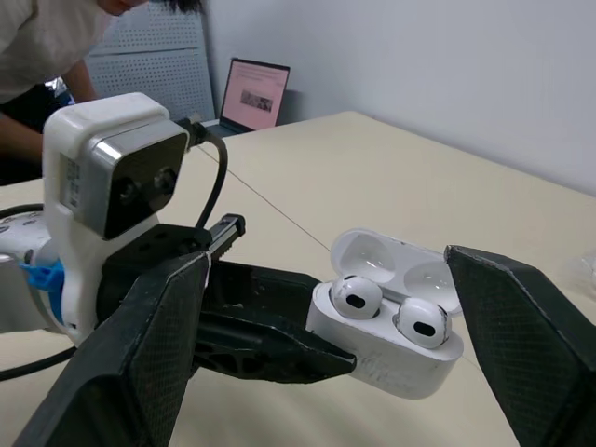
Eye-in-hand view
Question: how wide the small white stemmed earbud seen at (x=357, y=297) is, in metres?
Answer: It measures about 0.017 metres.

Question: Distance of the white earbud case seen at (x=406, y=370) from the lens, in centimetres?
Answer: It's 11.6 centimetres away.

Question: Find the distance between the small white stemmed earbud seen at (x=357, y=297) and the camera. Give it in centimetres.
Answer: Depth: 12.2 centimetres.

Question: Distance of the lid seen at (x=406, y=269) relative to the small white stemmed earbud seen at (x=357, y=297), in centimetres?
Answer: Estimated: 2.1 centimetres.

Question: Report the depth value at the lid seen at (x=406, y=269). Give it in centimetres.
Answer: The lid seen at (x=406, y=269) sits about 12.9 centimetres away.

